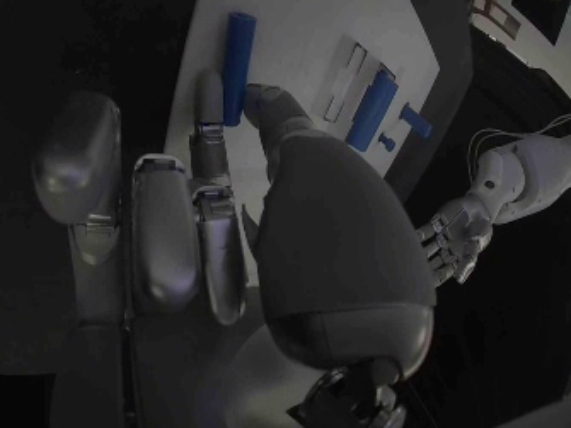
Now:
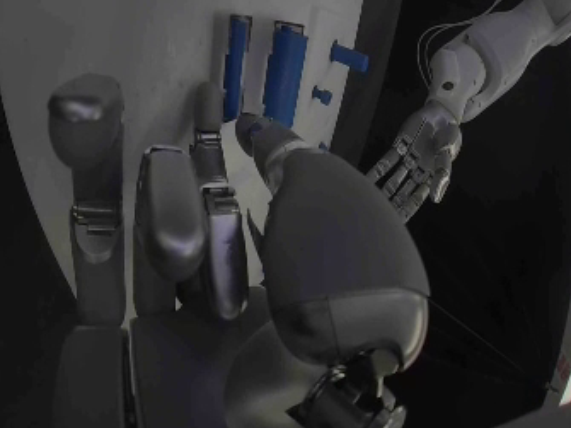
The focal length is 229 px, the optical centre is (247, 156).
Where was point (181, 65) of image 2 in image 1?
[311, 60]
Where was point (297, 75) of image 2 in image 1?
[381, 115]
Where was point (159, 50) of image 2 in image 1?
[303, 39]
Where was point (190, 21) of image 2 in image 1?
[326, 31]
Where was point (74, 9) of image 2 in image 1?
out of view
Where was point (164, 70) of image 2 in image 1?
[300, 56]
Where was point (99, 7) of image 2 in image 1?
out of view
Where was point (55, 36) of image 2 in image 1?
out of view
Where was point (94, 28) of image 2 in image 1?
out of view
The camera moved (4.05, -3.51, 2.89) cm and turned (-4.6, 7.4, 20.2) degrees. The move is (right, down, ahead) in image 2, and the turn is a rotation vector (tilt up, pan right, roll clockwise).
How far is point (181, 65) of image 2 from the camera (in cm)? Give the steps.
Same point in image 1: (311, 60)
Lens distortion: too large to triangulate
Depth by eye ≈ 12.6 cm
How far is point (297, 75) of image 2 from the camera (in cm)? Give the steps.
Same point in image 1: (381, 115)
Lens distortion: too large to triangulate
Depth by eye ≈ 16.3 cm
